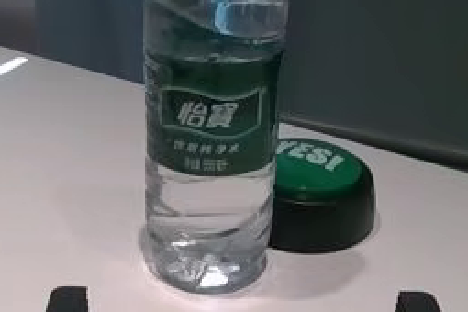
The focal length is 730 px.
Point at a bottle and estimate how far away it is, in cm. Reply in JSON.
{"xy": [213, 66], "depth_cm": 30.3}
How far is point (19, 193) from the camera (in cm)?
45.0
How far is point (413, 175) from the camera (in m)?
0.48
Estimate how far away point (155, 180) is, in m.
0.35
